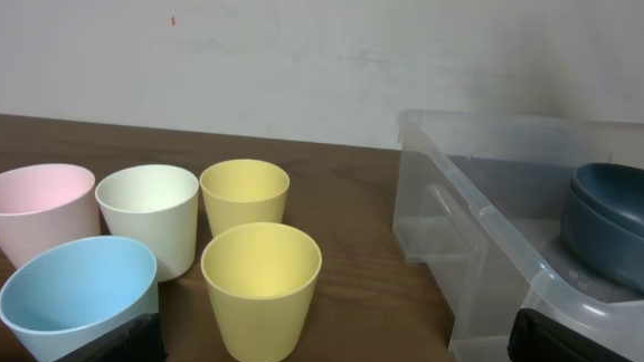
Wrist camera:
Q: In OpenGL-style texture coordinates with v = 0 at the bottom of the image, which has the greater v, the yellow cup seen at [262, 258] or the pale white cup seen at [147, 194]?
A: the pale white cup
Q: Does nudging the yellow cup seen at [262, 258] on its left side, as the camera sees it, move it closer or farther, relative to the pale white cup seen at [147, 194]?
A: farther
Q: Which thirds line would the blue bowl seen at [632, 260] have to cross the centre of the frame to reach: left or right?
A: left
